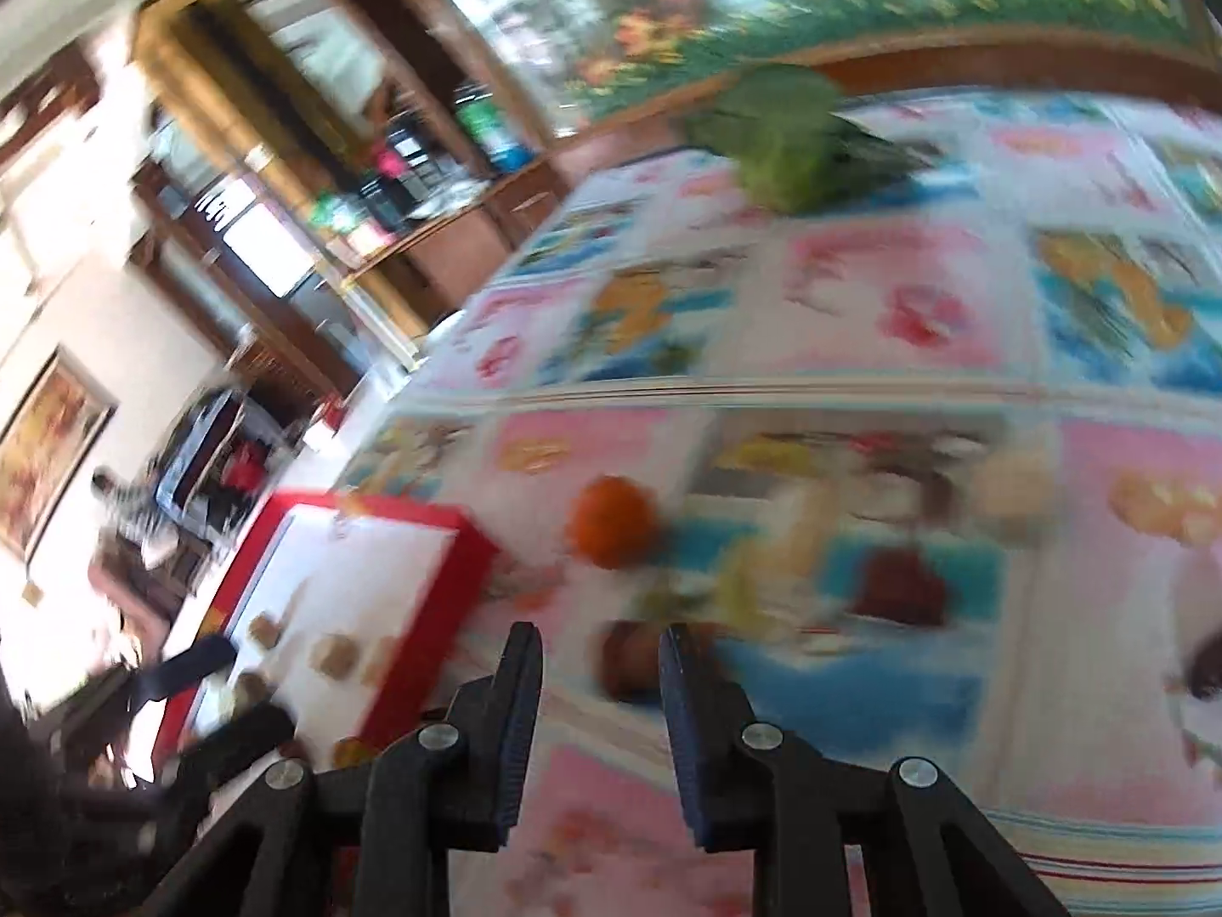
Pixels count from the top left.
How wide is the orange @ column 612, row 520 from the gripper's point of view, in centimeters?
3.3 cm
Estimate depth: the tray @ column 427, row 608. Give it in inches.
8.1 in
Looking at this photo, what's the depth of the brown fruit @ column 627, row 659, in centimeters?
15.6 cm
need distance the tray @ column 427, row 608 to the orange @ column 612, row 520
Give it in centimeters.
8.8 cm
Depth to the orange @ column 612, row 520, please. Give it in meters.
0.178 m
